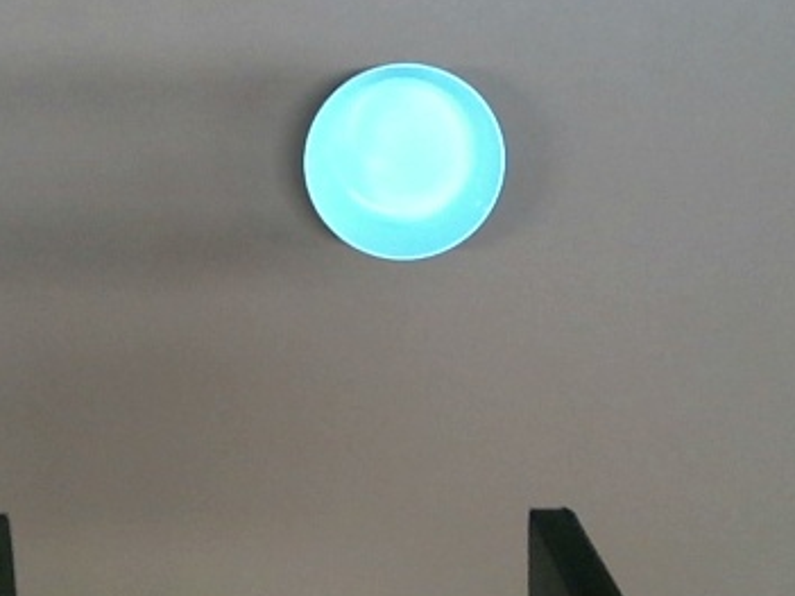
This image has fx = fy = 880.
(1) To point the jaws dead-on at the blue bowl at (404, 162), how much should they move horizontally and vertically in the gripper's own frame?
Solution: right: 63 millimeters; up: 42 millimeters
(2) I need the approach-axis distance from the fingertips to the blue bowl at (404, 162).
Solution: around 409 millimeters
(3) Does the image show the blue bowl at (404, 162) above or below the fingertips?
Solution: above
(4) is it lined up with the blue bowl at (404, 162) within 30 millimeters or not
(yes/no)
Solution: no
